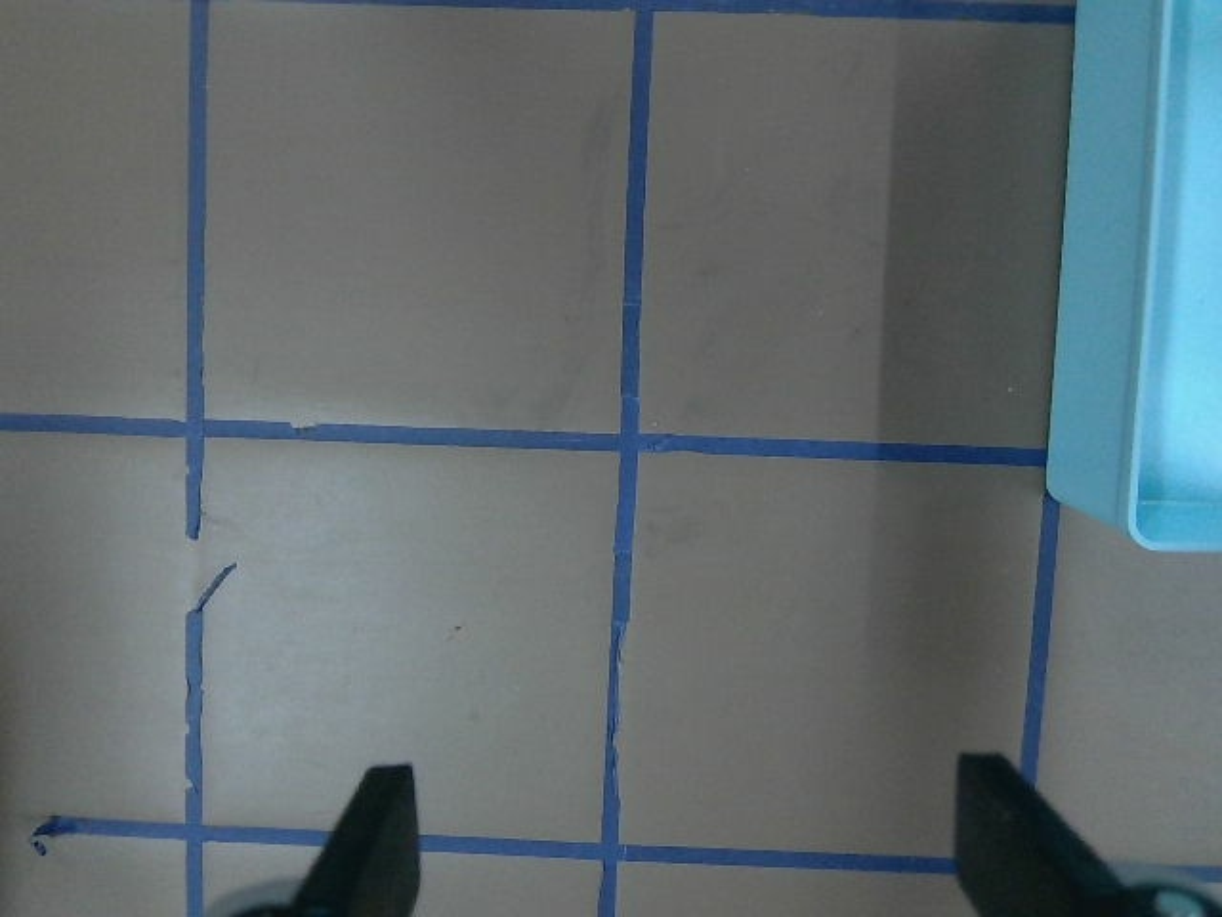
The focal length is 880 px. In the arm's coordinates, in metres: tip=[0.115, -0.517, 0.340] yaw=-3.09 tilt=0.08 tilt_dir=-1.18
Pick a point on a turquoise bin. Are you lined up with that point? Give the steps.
Turquoise bin: pixel (1135, 440)
Going straight down, the gripper lands at: (654, 547)
Offset right in the image ~ 0.215 m
Offset up in the image ~ 0.059 m
Image right, in the arm's axes = (cos(yaw), sin(yaw)) = (cos(-3.09), sin(-3.09)) = (-0.999, -0.052)
Image up, in the arm's axes = (-sin(yaw), cos(yaw)) = (0.052, -0.999)
Move = offset right * image right + offset up * image up = 0.215 * (-0.999, -0.052) + 0.059 * (0.052, -0.999) = (-0.212, -0.070) m
Target = tip + move = (0.115, -0.517) + (-0.212, -0.070) = (-0.097, -0.587) m
Length of the move = sqrt((-0.212)**2 + (-0.070)**2) = 0.223 m
Lined up (within 0.02 m)? 0.223 >= 0.02, so no
